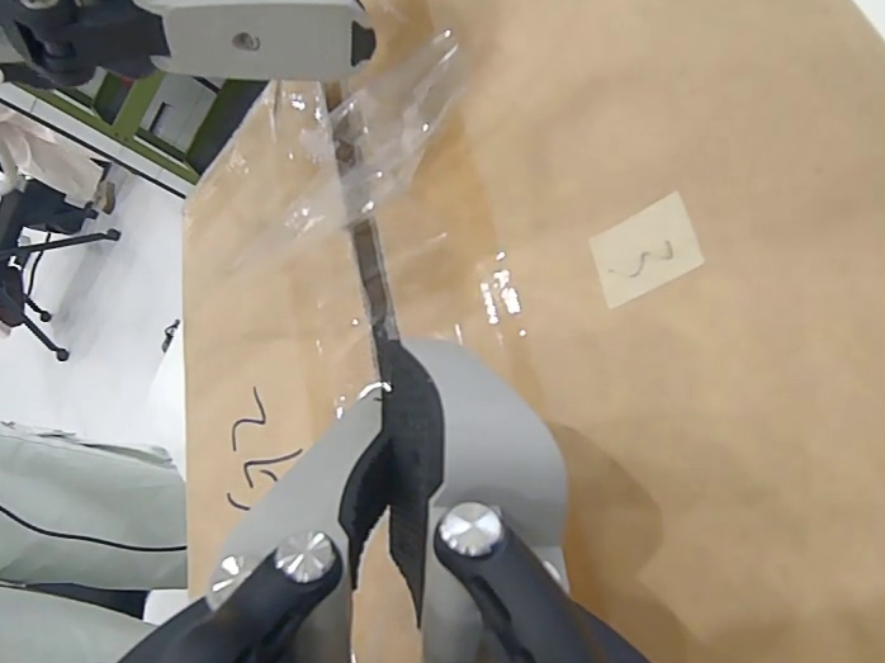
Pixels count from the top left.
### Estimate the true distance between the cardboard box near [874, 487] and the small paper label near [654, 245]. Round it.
Around 6 centimetres

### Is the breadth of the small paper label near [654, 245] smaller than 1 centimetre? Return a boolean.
False

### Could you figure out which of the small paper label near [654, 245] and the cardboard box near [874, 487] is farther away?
The small paper label

